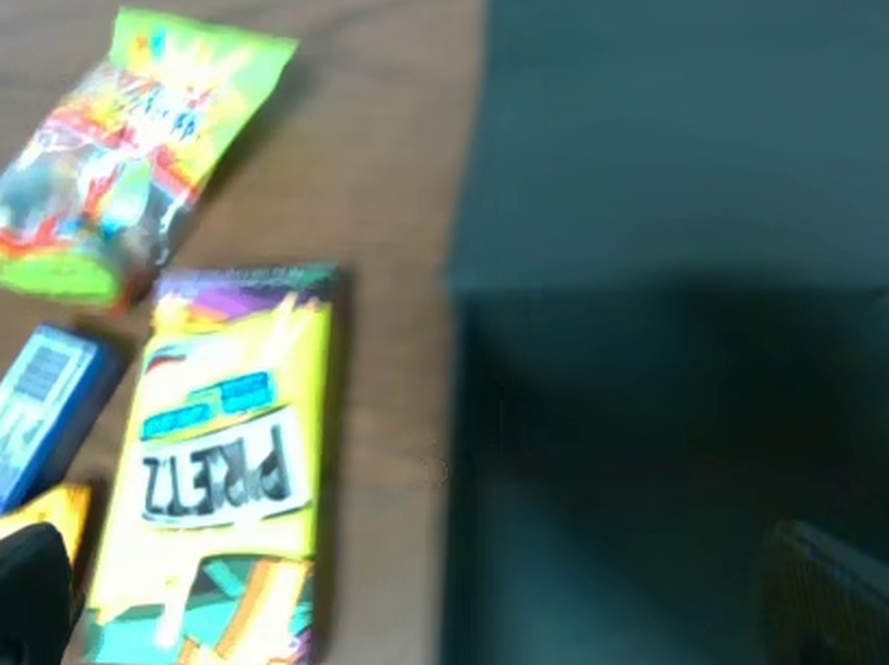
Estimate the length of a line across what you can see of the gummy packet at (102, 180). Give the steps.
Actual size ≈ 17.5 cm
Edges: (3, 286), (245, 30)
Apparent size = sqrt((245 - 3)^2 + (286 - 30)^2) = 352 px
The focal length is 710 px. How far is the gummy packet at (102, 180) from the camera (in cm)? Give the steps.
Depth = focal length * actual size / apparent size = 710 * 17.5 / 352 = 35.3 cm
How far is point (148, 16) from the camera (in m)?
0.403
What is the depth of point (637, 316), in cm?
21.5
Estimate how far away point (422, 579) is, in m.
0.254
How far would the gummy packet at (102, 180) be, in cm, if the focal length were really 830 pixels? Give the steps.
Depth = focal length * actual size / apparent size = 830 * 17.5 / 352 = 41.3 cm
